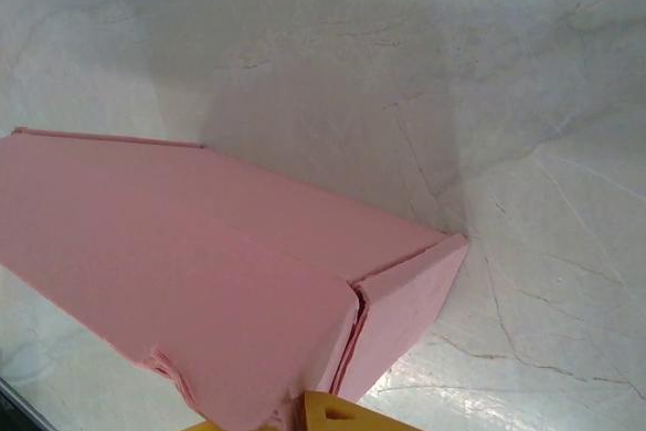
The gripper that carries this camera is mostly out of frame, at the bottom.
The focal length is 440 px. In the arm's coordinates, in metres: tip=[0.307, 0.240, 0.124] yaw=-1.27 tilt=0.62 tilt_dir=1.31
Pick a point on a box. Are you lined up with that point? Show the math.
Box: pixel (182, 264)
Going straight down, the gripper lands at: (350, 369)
Error right in the picture: about -0.035 m
Error up in the picture: about 0.030 m
Picture right, in the arm's axes = (cos(yaw), sin(yaw)) = (cos(-1.27), sin(-1.27)) = (0.296, -0.955)
Picture up, in the arm's axes = (-sin(yaw), cos(yaw)) = (0.955, 0.296)
Move = error right * picture right + error up * picture up = -0.035 * (0.296, -0.955) + 0.030 * (0.955, 0.296) = (0.018, 0.042) m
Target = tip + move = (0.307, 0.240) + (0.018, 0.042) = (0.325, 0.282) m
Distance to move = sqrt(0.018^2 + 0.042^2) = 0.046 m
Lined up (within 0.02 m)? 0.046 >= 0.02, so no
